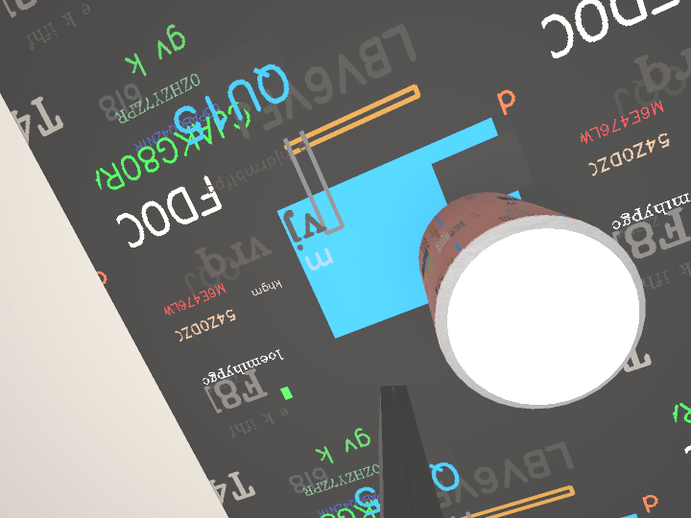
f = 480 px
is the can seen at (529, 300) more distant from the lens than point (111, 57)
Yes or no? no
From where the camera sits, does point (679, 140) lie nearer than point (466, 491)? Yes or no? yes
What distance is point (256, 281) from the camera at? approx. 29 centimeters
Estimate depth: point (211, 270). approx. 29 centimeters
How far away from the viewer does point (229, 379) sit? approx. 31 centimeters
How much distance separates the camera from point (285, 458)? approx. 32 centimeters
